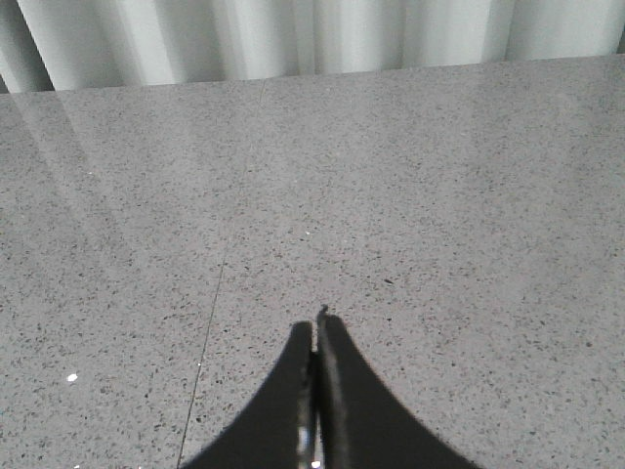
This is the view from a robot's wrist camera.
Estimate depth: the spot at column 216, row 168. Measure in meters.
It's 0.47 m away.
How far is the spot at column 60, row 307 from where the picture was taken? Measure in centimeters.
35 cm.
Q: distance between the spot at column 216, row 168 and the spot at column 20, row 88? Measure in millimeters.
363 mm or so.
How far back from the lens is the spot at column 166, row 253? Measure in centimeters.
Roughly 38 cm.
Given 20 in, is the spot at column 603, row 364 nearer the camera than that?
yes
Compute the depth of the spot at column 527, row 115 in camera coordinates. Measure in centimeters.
I'd estimate 50 cm.
